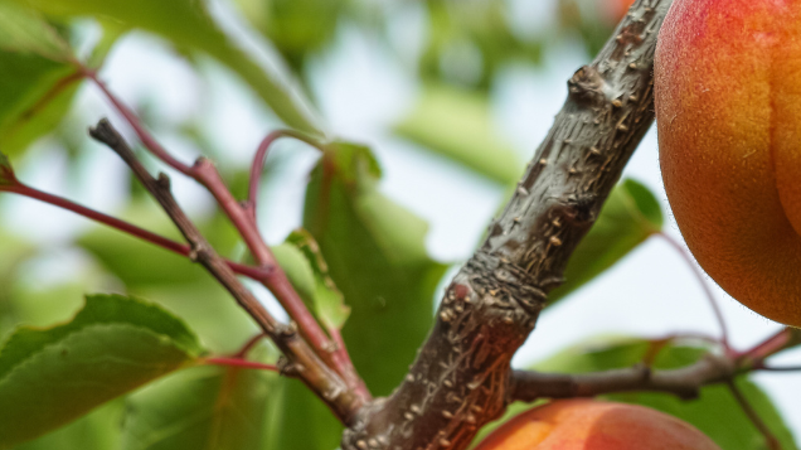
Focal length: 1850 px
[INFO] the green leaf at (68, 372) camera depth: 25.0 centimeters
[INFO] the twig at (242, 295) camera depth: 23.4 centimeters
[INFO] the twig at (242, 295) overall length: 4.9 centimeters
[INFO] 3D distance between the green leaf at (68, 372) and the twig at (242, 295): 3.2 centimeters
